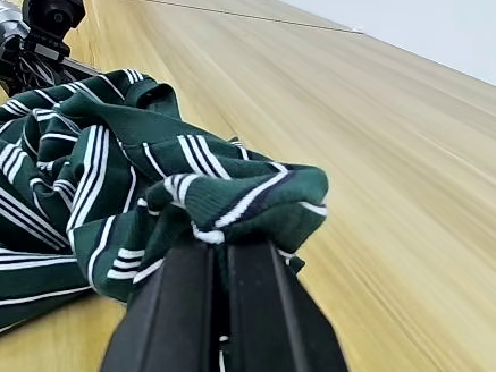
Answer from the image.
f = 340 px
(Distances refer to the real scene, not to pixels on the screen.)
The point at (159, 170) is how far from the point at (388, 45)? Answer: ~89.5 cm
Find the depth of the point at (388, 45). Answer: ~86.4 cm
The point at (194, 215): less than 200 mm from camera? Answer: yes
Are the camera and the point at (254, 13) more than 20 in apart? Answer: yes
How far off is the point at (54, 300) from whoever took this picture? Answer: ~15.5 cm
